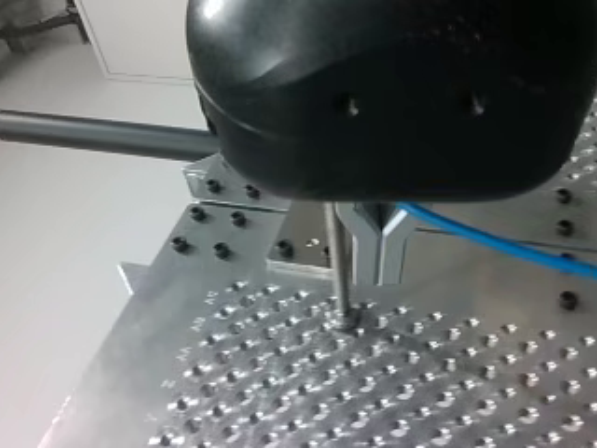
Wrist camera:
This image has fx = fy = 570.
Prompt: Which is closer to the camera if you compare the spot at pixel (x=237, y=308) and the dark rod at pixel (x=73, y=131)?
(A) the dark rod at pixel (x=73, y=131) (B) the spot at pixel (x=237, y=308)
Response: B

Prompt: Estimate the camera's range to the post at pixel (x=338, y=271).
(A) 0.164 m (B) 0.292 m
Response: B

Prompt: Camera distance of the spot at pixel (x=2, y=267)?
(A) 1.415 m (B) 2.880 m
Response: A

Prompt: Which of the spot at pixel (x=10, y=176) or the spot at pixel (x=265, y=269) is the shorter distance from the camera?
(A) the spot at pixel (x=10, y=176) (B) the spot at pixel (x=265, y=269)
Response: B

